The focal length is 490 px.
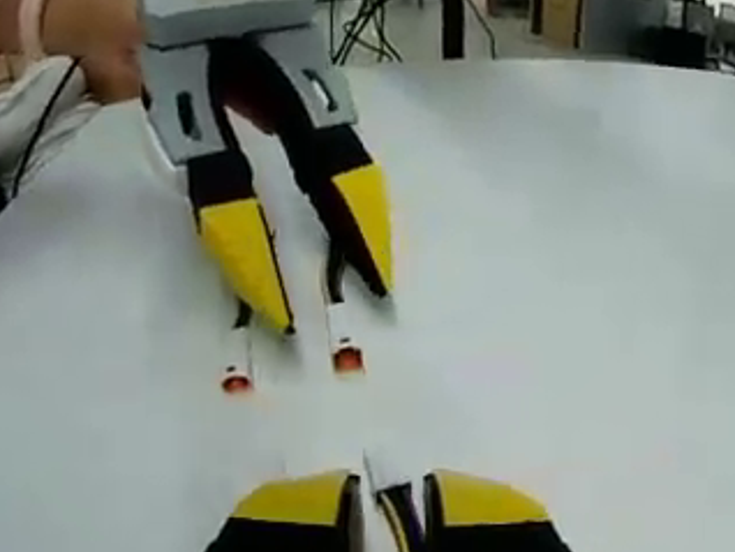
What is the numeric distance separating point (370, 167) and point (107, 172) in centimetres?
24.9

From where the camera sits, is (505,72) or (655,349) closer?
(655,349)

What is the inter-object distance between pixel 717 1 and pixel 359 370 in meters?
6.10

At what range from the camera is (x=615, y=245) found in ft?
0.72

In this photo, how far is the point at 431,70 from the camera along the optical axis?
0.52 m

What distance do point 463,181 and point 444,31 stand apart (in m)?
0.53

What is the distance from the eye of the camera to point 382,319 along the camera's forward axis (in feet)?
0.61

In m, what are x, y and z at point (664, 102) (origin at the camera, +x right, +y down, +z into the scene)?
(0.321, -0.186, 0.432)

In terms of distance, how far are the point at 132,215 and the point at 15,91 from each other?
25.85 inches

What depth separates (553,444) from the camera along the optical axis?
13.6 cm

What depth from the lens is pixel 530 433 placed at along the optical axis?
0.14 meters

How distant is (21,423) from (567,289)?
0.745 feet

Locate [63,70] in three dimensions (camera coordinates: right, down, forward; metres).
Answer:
(-0.539, -0.357, 0.682)

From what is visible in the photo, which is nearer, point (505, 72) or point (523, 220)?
point (523, 220)

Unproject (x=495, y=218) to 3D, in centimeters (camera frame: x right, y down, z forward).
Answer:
(6.6, -3.0, 24.3)

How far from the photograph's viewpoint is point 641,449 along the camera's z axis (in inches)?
5.09

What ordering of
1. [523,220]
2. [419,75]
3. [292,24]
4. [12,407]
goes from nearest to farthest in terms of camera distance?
1. [12,407]
2. [292,24]
3. [523,220]
4. [419,75]

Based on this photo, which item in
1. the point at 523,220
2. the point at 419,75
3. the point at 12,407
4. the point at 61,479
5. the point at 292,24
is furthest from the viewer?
the point at 419,75

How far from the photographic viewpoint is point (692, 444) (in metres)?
0.13

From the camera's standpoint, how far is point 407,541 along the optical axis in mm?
108

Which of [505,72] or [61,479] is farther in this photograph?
[505,72]

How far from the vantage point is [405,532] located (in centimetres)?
11.0
